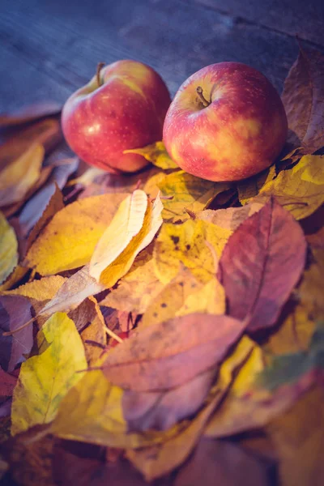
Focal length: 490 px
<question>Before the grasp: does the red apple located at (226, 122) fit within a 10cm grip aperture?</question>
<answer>yes</answer>
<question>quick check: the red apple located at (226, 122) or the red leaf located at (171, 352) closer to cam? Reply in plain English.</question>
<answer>Between the red apple located at (226, 122) and the red leaf located at (171, 352), the one closer to the camera is the red leaf.</answer>
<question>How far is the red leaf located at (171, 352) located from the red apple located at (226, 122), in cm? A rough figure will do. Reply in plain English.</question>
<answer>The actual distance between the red leaf located at (171, 352) and the red apple located at (226, 122) is close to 15cm.</answer>
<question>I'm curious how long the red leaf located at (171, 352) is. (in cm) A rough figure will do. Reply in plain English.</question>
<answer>The overall length of the red leaf located at (171, 352) works out to 7cm.</answer>
